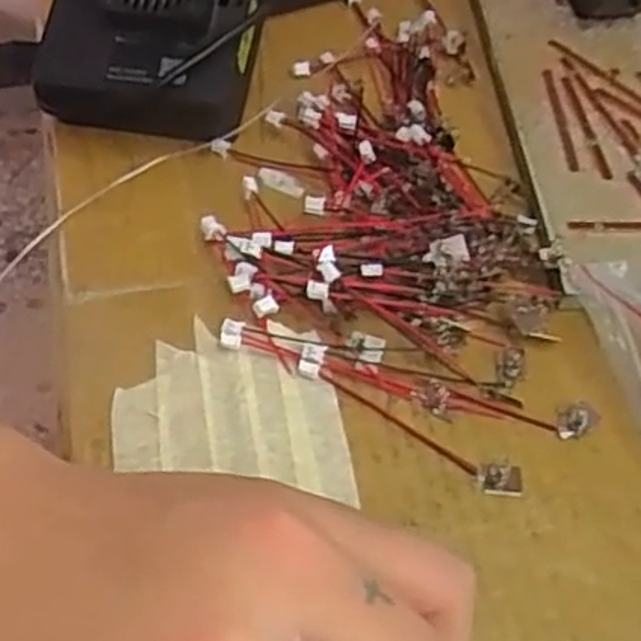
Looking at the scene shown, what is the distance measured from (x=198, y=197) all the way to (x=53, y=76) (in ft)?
0.235

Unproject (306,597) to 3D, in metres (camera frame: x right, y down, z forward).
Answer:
(-0.003, 0.056, 0.187)

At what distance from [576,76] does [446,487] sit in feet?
0.644

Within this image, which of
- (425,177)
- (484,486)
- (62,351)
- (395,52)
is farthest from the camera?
(395,52)

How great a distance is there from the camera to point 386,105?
377 mm

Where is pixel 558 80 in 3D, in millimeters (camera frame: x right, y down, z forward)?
(97, -98, 384)

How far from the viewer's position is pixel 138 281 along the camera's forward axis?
1.064ft

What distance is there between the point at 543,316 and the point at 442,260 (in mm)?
38

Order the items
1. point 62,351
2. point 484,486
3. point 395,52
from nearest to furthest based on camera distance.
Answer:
point 484,486 < point 62,351 < point 395,52

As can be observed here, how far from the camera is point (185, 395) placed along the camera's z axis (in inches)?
11.60

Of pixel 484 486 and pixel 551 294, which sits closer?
pixel 484 486

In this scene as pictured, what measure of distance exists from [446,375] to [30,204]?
1269 mm

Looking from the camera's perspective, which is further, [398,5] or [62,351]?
[398,5]

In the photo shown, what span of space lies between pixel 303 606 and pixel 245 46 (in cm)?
23.1

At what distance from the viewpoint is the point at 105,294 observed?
32.0 cm

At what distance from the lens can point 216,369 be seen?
301mm

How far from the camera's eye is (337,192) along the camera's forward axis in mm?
336

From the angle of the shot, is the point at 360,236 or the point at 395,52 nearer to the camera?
the point at 360,236

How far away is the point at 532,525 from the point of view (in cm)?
27.2

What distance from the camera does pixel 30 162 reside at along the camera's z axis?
4.923 feet

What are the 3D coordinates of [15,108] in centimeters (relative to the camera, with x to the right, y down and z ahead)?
(-52.4, -36.5, 153.7)

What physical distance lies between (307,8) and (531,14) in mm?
100

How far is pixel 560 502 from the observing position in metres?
0.276
